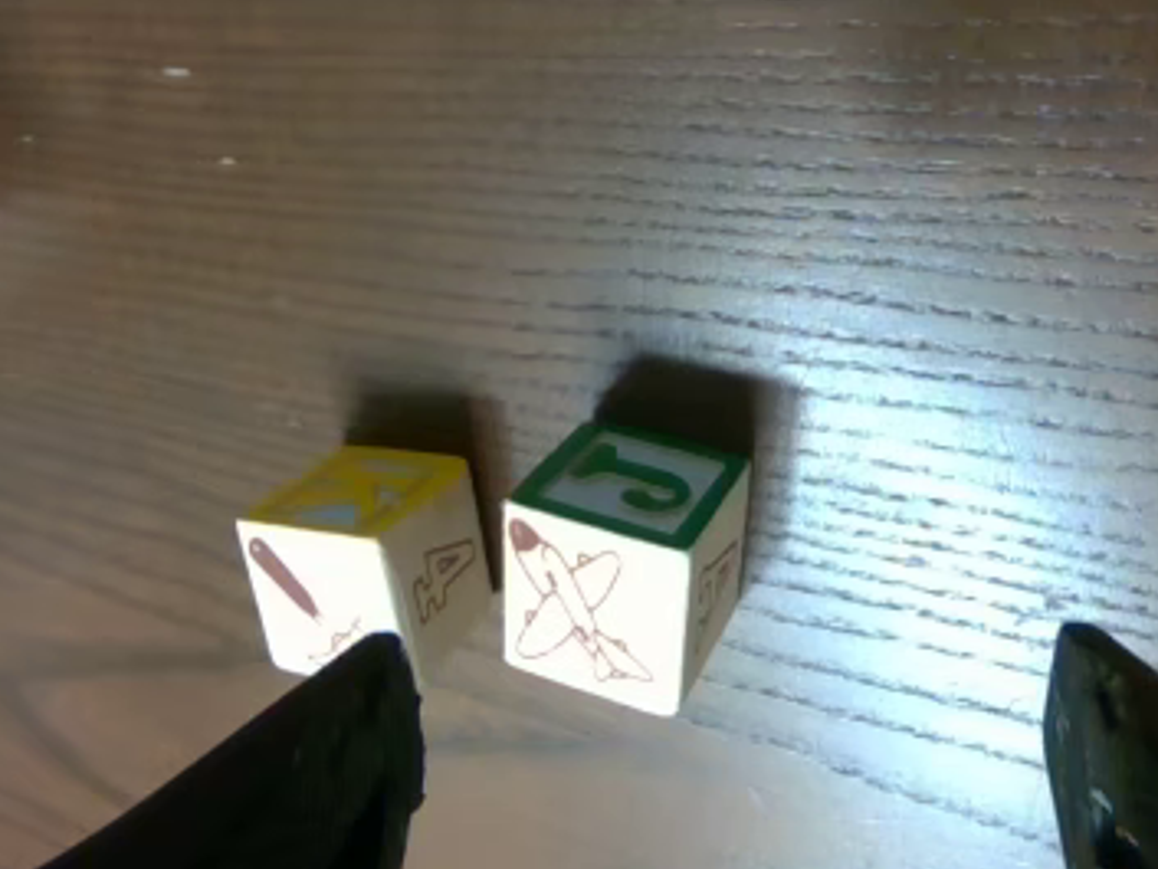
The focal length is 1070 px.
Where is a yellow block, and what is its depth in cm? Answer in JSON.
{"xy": [365, 568], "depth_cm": 17.1}
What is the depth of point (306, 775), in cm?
7.1
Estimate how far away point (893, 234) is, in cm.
15.1
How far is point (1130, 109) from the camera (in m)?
0.134
